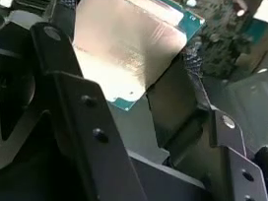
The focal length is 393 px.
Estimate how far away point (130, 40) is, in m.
0.15
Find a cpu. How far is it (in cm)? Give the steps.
Location: (122, 49)
Edge pixels: (76, 7), (167, 67)
Span in the image = √((167 - 76)² + (67 - 7)²) = 109 px
Physical span ≈ 4.3 cm
Distance = focal length · physical span / span in the image = 393 · 4.3 / 109 = 15.5 cm
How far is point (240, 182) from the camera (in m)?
0.09
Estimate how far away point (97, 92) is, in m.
0.09
